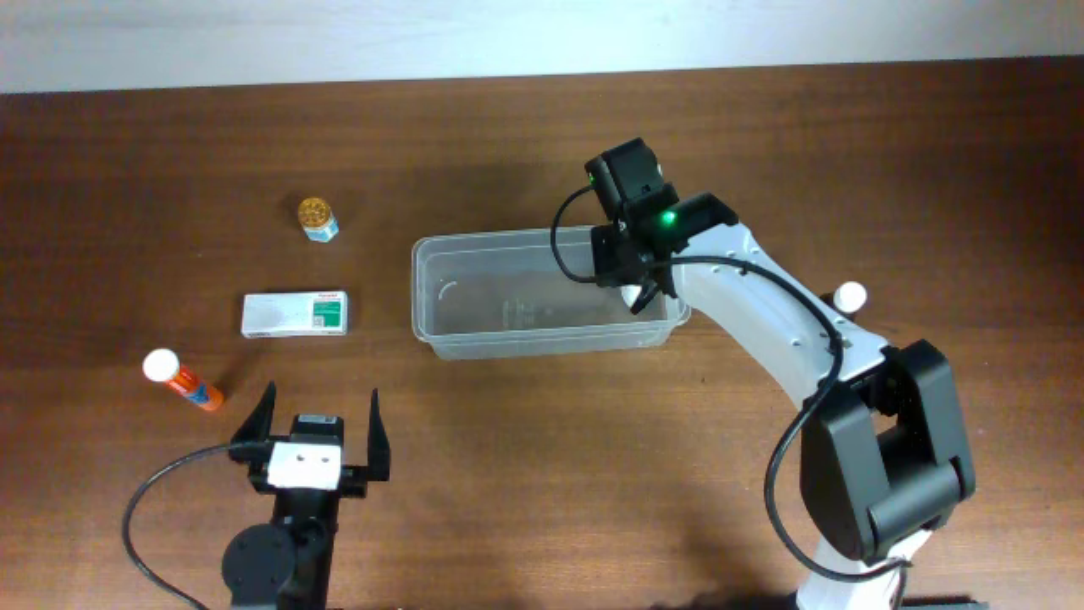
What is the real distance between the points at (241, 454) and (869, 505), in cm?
51.9
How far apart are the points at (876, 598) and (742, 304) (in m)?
0.26
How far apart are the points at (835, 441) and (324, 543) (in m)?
0.45
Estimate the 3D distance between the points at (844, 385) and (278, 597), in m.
0.43
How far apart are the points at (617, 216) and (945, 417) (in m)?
0.33
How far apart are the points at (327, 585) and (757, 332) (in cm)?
42.6
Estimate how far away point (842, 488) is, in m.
0.47
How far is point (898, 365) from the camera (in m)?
0.48
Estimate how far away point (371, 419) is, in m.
0.74
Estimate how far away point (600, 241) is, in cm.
80.6
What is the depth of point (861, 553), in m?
0.49
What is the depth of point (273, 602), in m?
0.58
